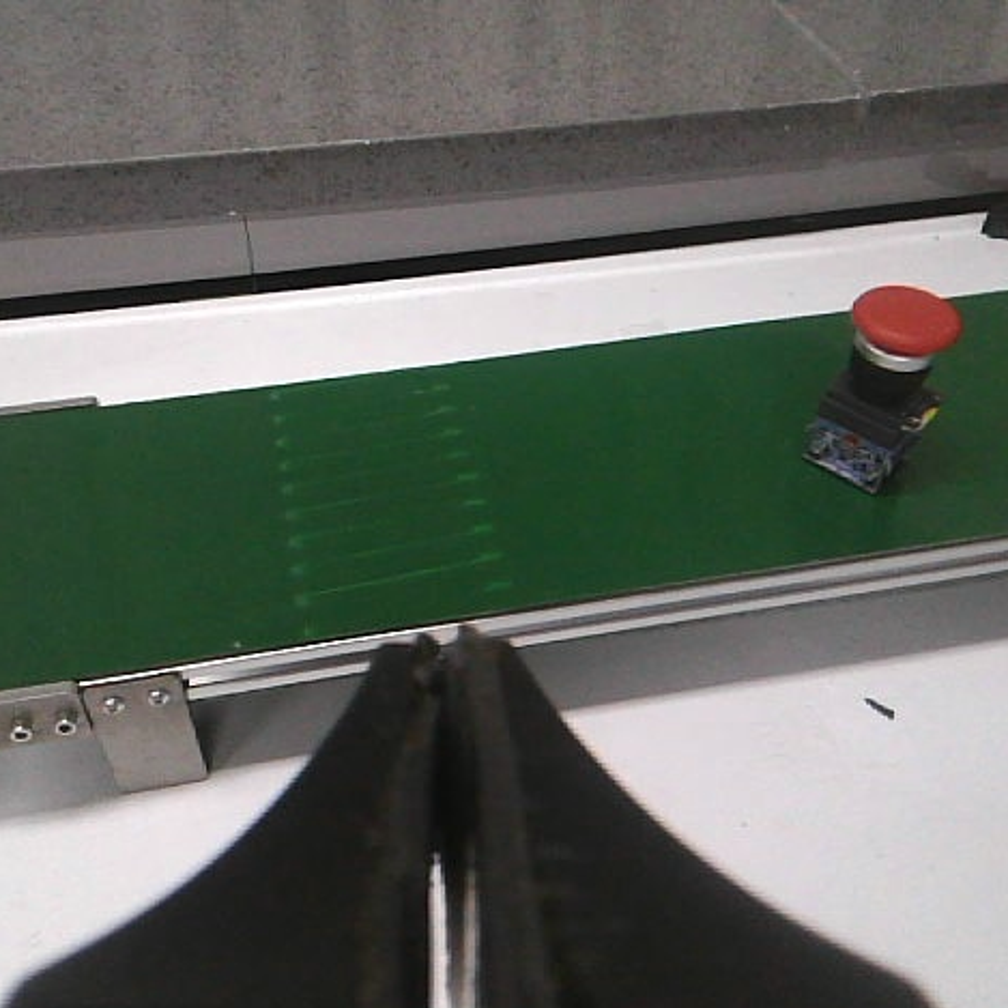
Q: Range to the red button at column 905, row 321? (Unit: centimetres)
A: I'd say 40.2 cm.
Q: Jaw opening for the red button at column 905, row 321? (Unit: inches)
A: 1.5 in
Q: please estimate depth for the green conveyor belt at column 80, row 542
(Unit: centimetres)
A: That's 41.7 cm.
